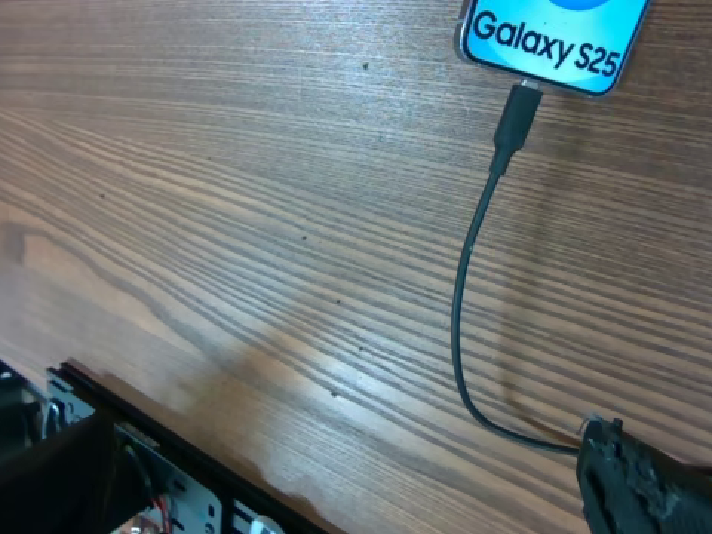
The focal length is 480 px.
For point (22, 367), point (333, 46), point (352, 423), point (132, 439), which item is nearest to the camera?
point (333, 46)

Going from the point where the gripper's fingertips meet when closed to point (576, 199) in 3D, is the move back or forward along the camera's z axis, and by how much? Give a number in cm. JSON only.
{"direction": "forward", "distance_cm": 11.4}

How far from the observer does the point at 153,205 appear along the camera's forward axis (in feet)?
1.16

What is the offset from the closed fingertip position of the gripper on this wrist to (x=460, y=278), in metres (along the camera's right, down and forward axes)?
(0.049, -0.030, 0.122)

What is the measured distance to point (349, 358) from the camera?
0.29m

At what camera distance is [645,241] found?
0.20 m

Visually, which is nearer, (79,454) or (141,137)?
(79,454)

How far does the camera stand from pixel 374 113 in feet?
0.81

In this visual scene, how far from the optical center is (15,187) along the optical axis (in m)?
0.45

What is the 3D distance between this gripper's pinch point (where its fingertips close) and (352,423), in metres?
0.21

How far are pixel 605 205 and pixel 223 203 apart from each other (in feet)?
0.73

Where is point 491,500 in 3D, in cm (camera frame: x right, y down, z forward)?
(7.4, 12.7, 26.2)

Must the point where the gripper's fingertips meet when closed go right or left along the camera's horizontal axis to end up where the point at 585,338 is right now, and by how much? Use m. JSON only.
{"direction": "right", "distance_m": 0.105}

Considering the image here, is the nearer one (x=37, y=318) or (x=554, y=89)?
(x=554, y=89)

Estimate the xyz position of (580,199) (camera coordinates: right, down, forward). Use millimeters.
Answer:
(97, -29, 208)

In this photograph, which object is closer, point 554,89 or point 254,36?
point 554,89

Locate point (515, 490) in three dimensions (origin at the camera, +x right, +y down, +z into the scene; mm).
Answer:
(84, 117, 253)

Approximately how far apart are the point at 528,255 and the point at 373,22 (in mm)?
137

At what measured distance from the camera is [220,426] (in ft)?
1.20

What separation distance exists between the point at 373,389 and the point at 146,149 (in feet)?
0.76

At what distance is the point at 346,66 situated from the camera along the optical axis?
251 millimetres

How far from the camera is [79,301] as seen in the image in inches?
17.12

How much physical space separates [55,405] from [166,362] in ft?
0.53

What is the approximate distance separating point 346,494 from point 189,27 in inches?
12.50

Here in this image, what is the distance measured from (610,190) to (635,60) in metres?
0.05

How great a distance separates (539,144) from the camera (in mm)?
211

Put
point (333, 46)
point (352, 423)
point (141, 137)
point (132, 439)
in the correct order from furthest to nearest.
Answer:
1. point (132, 439)
2. point (141, 137)
3. point (352, 423)
4. point (333, 46)
